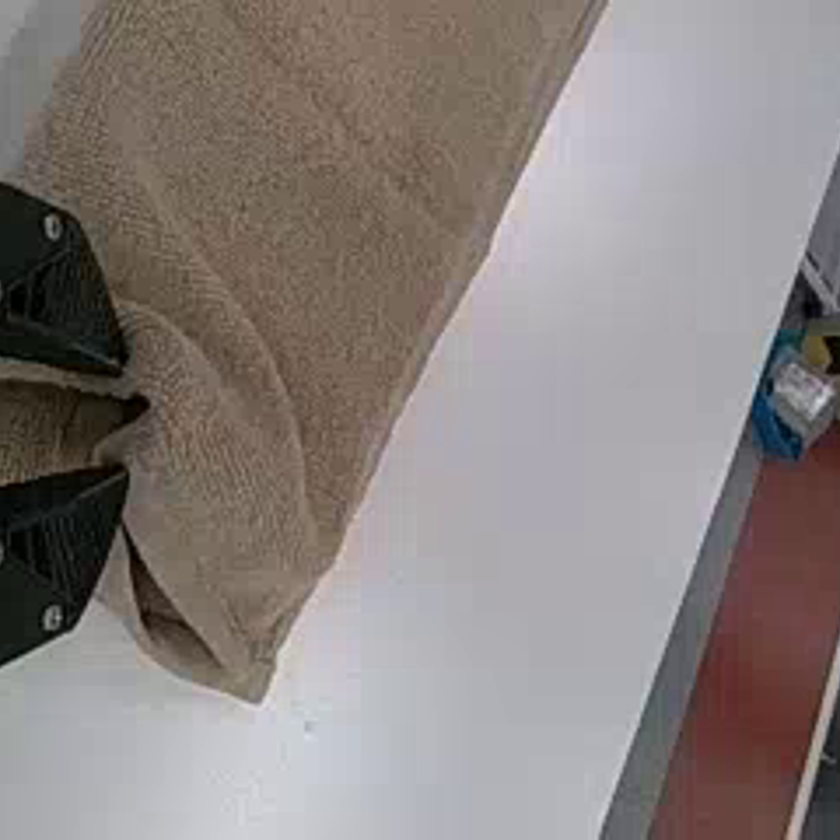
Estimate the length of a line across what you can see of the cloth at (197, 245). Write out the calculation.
Real size ≈ 15.5 cm
Edges: (26, 164), (424, 353)
Size in pixels = sqrt((424 - 26)^2 + (353 - 164)^2) = 441 px
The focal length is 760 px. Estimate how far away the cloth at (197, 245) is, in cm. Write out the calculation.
Depth = focal length * real size / size in pixels = 760 * 15.5 / 441 = 26.7 cm
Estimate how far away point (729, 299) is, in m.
0.457
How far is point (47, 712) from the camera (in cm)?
23.3
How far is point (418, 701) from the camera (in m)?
0.321
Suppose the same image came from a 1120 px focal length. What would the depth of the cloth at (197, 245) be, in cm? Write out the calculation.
Depth = focal length * real size / size in pixels = 1120 * 15.5 / 441 = 39.4 cm
